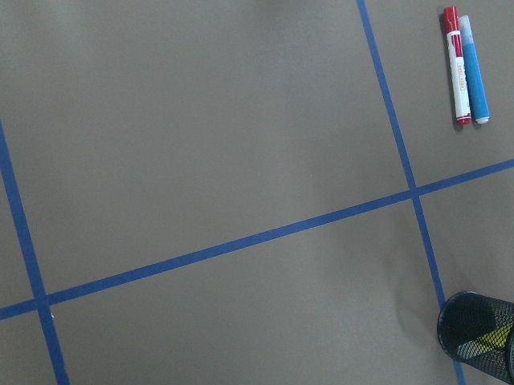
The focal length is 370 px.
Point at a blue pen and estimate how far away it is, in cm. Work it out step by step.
Location: (474, 78)
Endpoints: (460, 17), (482, 123)
Apparent size = sqrt((482 - 460)**2 + (123 - 17)**2) = 108 px
Actual size ~ 13.4 cm
Distance from the camera = focal length * actual size / apparent size = 370 * 13.4 / 108 = 45.9 cm
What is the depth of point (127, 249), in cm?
35.4
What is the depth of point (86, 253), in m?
0.345
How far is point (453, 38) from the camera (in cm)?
44.9
